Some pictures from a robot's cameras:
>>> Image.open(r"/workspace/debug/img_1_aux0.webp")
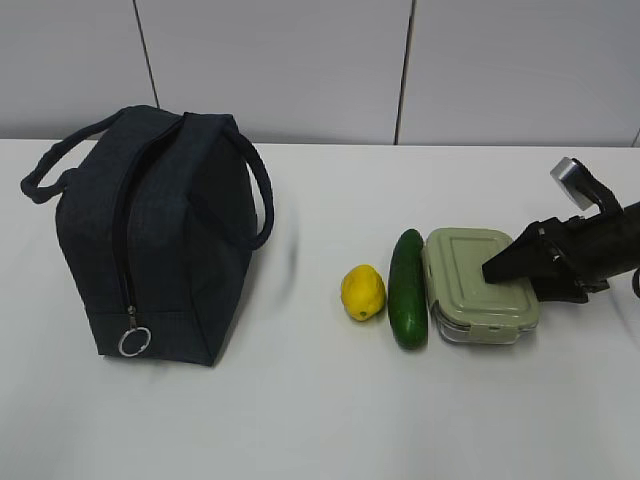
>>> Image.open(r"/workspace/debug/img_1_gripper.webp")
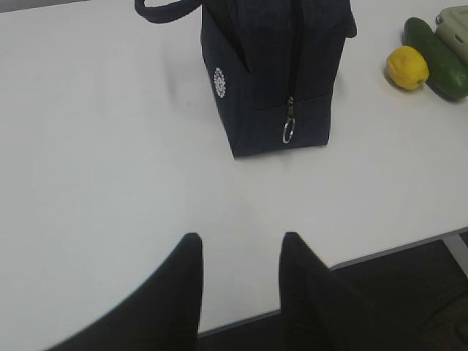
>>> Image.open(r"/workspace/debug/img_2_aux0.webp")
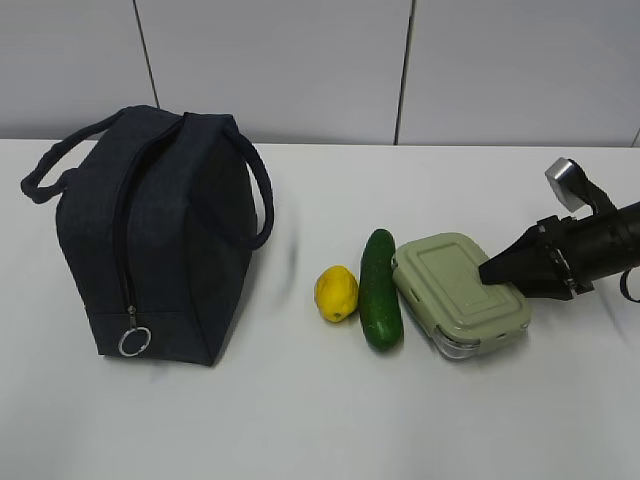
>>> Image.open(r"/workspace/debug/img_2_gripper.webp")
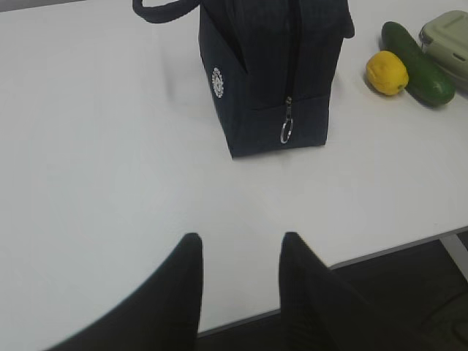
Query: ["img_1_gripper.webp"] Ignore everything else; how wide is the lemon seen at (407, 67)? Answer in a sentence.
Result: The estimated width of the lemon seen at (407, 67) is 0.060 metres.
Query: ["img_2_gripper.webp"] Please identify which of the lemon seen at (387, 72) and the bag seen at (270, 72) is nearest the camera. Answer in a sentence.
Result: Out of the lemon seen at (387, 72) and the bag seen at (270, 72), closest to the camera is the bag.
